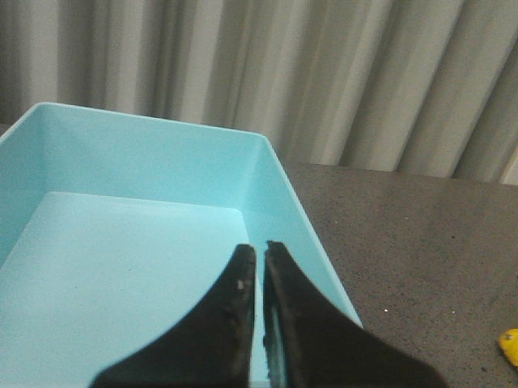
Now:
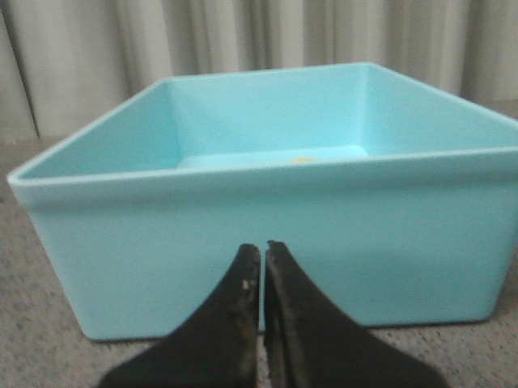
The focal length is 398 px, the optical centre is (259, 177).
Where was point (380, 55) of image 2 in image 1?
[280, 104]
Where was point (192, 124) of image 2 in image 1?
[64, 156]
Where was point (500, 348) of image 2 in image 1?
out of view
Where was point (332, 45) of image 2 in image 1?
[238, 81]
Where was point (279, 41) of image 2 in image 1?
[185, 65]
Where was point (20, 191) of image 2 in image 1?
out of view
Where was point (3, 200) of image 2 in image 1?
out of view
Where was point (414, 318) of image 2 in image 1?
out of view
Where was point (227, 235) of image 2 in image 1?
out of view
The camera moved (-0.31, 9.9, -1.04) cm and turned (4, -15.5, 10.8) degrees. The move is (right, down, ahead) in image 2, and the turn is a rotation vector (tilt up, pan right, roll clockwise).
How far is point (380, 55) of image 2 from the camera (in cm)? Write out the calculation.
In image 1: (280, 104)
Lens distortion: small
With the camera's turn undone = (280, 104) rotated by (-4, 15.5, -10.8) degrees = (378, 116)
Disparity in y = 116 - 55 = 61 px
Pixels from centre = 116 - 177 = -61 px
Depth = (focal length · move down - pixels from centre · move ahead) / disparity = (398 · 9.9 - (-61) · (-1.04)) / 61 = (3940.2 - 63.44) / 61 = 3876.76 / 61 = 63.6 cm
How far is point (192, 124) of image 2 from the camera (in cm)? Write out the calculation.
In image 1: (64, 156)
Lens distortion: small
With the camera's turn undone = (64, 156) rotated by (-4, 15.5, -10.8) degrees = (186, 209)
Disparity in y = 209 - 124 = 85 px
Pixels from centre = 209 - 177 = 32 px
Depth = (focal length · move down - pixels from centre · move ahead) / disparity = (398 · 9.9 - 32 · (-1.04)) / 85 = (3940.2 - (-33.28)) / 85 = 3973.48 / 85 = 46.7 cm
